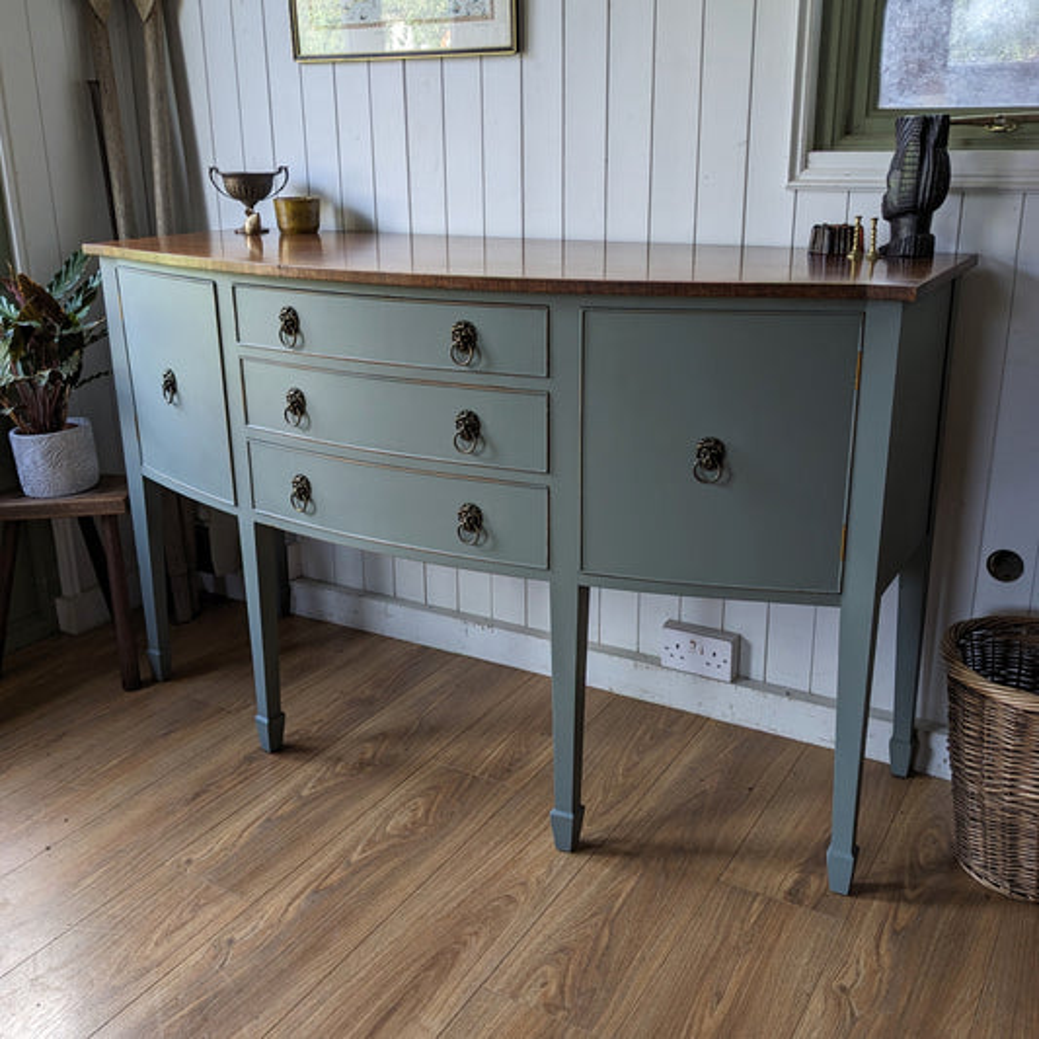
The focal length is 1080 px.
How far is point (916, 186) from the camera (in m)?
1.687
